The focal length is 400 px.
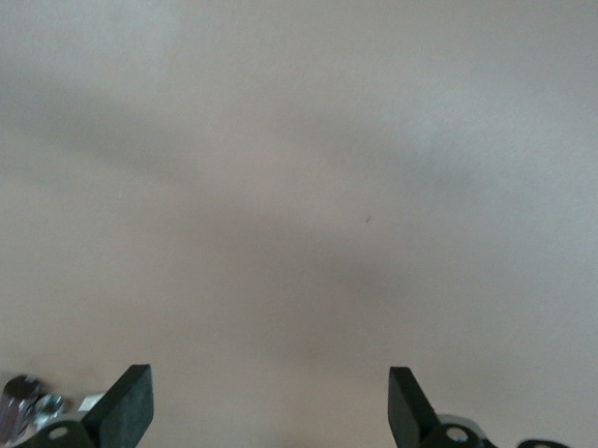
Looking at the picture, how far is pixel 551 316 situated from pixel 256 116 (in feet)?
1.168

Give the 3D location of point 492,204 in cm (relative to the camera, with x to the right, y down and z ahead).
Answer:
(17.1, -1.7, 35.4)

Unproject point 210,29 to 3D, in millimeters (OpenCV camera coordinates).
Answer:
(-62, -136, 283)

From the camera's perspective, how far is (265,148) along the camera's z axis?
0.317 m

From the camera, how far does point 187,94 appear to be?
29.6 cm

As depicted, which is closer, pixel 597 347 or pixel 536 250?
pixel 536 250

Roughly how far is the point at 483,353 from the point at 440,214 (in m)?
0.173

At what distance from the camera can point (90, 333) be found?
0.361 meters

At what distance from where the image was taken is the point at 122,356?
0.374m

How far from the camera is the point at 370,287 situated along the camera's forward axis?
0.373 meters

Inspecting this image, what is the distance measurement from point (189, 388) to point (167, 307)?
9.7 cm

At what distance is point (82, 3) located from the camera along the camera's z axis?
0.882 feet

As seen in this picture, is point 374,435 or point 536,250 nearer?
point 536,250

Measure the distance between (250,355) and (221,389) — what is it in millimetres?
52

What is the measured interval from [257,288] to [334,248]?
78 millimetres

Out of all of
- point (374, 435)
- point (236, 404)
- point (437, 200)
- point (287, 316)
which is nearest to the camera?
point (437, 200)

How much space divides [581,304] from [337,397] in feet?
0.880

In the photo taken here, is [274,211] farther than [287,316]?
No

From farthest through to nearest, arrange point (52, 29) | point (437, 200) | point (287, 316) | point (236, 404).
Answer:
point (236, 404) > point (287, 316) > point (437, 200) > point (52, 29)

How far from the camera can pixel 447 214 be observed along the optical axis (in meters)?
0.354

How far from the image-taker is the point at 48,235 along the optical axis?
324 millimetres

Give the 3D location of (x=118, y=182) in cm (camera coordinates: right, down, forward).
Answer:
(-14.2, -3.2, 31.5)

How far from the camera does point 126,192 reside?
0.318 m
